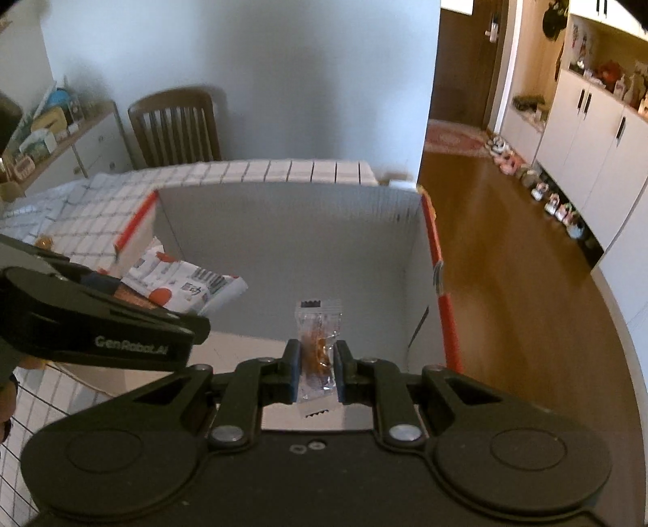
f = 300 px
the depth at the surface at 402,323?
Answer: 11.4 inches
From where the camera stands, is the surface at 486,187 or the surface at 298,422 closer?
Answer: The surface at 298,422
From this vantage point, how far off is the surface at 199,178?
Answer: 19.0 inches
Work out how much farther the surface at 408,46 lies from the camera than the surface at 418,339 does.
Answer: 21.2 inches
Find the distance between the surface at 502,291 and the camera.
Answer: 48.5 inches
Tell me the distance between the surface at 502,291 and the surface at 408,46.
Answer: 44.0 inches
